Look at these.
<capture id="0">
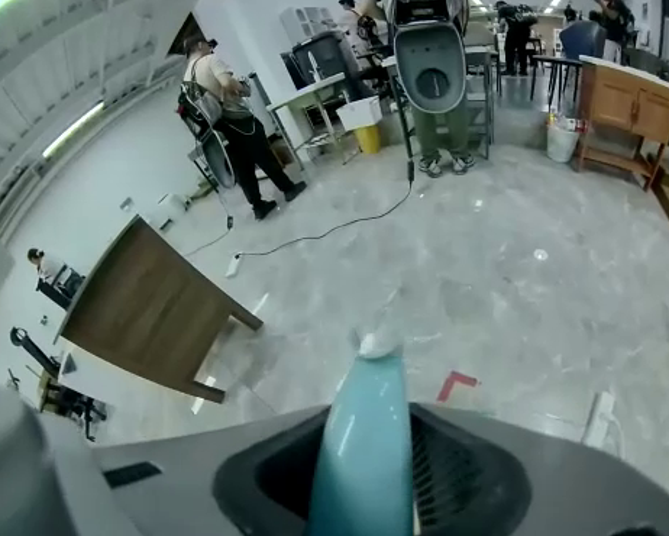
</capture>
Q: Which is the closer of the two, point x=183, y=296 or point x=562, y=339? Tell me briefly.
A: Point x=562, y=339 is nearer.
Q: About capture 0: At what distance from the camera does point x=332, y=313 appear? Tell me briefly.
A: Maybe 3.2 ft.
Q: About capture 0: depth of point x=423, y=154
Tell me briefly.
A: Close to 4.7 ft.
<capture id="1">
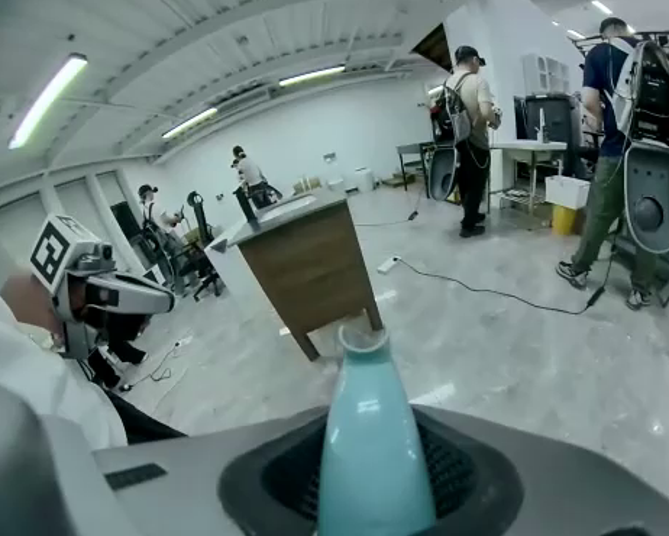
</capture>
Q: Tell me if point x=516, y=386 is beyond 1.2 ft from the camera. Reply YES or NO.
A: YES.
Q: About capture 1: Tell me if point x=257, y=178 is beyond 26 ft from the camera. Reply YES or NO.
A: NO.
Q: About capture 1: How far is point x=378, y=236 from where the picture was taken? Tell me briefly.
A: Point x=378, y=236 sits about 7.6 ft away.
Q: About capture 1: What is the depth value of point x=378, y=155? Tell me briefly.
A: It's about 15.1 ft away.
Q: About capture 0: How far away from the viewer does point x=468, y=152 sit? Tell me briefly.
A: Roughly 4.2 ft from the viewpoint.
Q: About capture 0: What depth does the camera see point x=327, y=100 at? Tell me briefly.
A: It's about 6.3 ft away.
